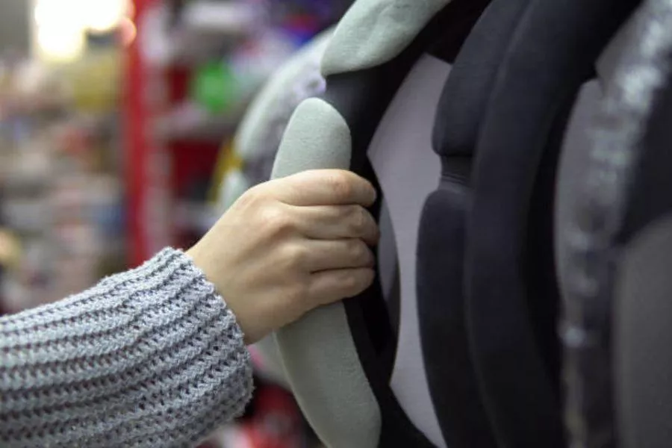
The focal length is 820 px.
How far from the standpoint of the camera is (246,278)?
23.4 inches

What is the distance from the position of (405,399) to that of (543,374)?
0.62 feet

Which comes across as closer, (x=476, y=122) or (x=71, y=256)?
(x=476, y=122)

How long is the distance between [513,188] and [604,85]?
0.08m

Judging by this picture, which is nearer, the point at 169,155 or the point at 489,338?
the point at 489,338

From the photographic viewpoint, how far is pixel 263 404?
2049mm

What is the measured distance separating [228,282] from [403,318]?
13 centimetres

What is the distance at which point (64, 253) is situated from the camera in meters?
3.09

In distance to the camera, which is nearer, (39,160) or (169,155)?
(169,155)

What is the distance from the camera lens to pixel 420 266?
1.77ft

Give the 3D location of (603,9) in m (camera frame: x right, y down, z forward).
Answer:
(0.15, -0.12, 0.45)

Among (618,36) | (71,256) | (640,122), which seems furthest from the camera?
(71,256)

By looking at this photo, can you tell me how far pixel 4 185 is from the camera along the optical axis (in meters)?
3.88

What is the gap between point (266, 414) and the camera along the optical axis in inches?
78.6

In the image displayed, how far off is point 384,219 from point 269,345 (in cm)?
19

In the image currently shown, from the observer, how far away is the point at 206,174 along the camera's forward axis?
2.52 m

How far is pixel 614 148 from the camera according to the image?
1.21ft

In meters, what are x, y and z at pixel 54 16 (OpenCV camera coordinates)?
(-1.59, -1.17, 4.63)

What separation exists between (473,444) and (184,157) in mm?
2093

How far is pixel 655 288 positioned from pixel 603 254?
5cm

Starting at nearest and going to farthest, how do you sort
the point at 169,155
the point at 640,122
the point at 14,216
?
the point at 640,122
the point at 169,155
the point at 14,216

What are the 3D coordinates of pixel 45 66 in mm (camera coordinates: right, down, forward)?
(-1315, -710, 3711)

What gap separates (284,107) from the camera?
0.90 m
